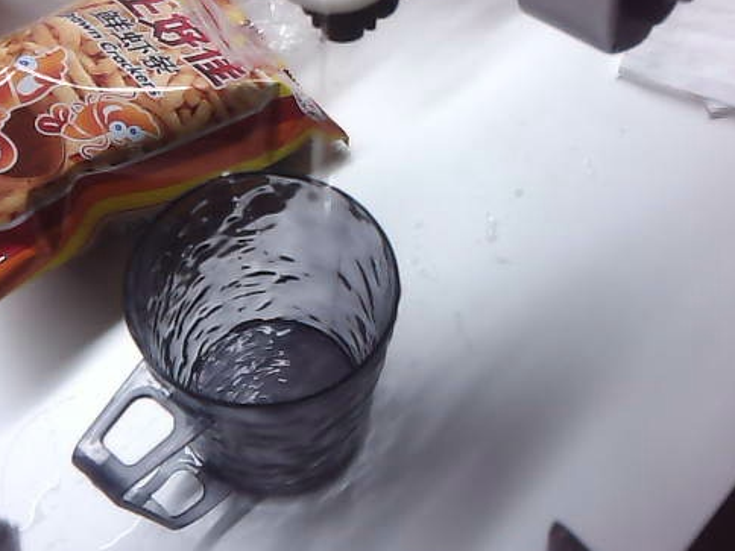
Question: how far between point <579, 155> and the cup located at <261, 334>
Answer: That's roughly 18.9 cm.

Question: How far away does the white table located at <568, 286> sit from the point where this was shot?
Answer: I'd say 31.1 cm.

Question: Give an estimate of the distance between point <421, 298> and the white table located at <568, 286>.
Answer: 6.7 cm

Question: Depth of point <579, 155> minus depth of point <145, 386>?
Answer: It's 16.9 cm deeper.

Question: Tell me how far into the scene the cup located at <261, 334> sits, measured from the camera.
Answer: I'd estimate 26.8 cm.

Question: How far is point <670, 343> from point <377, 334>?
Answer: 15.2 cm or so.

Question: closest to cam between point <377, 334> and point <409, 143>?
Answer: Point <377, 334>.

Question: camera to point <527, 237> distance pls
Answer: I'd say 32.3 cm.

